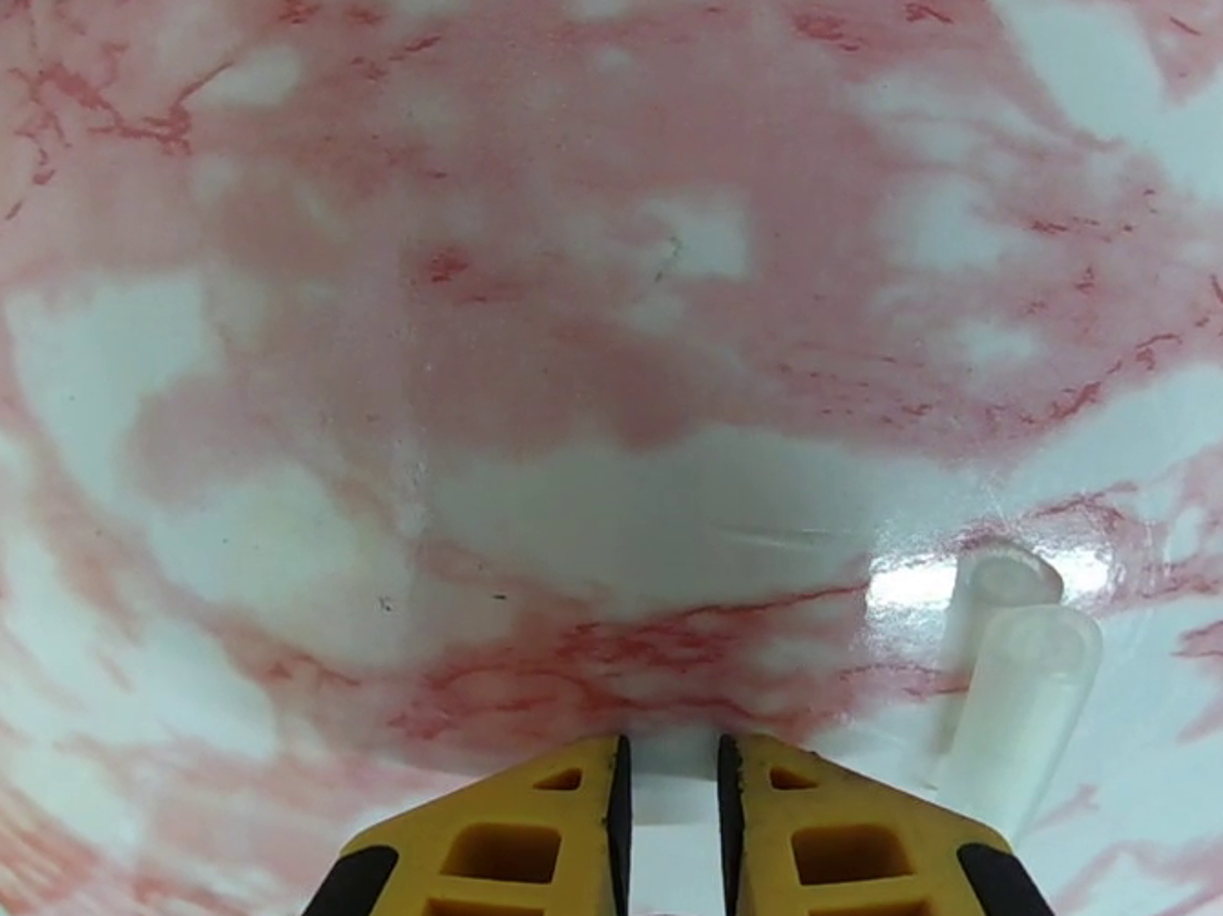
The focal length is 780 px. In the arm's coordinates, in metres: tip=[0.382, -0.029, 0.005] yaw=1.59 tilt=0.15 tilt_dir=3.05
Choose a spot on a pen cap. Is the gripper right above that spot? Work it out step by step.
Pen cap: at (1041, 654)
Spot straight below the gripper: (696, 761)
Error right in the picture ≈ 0.044 m
Error up in the picture ≈ 0.014 m
Picture right, in the arm's axes = (cos(yaw), sin(yaw)) = (cos(1.59), sin(1.59)) = (-0.019, 1.000)
Picture up, in the arm's axes = (-sin(yaw), cos(yaw)) = (-1.000, -0.019)
Move = error right × picture right + error up × picture up = 0.044 × (-0.019, 1.000) + 0.014 × (-1.000, -0.019) = (-0.015, 0.044) m
Goal = tip + move = (0.382, -0.029) + (-0.015, 0.044) = (0.367, 0.015) m
Distance to move = √((-0.015)² + 0.044²) = 0.046 m
Lined up (within 0.02 m)? 0.046 ≥ 0.02, so no
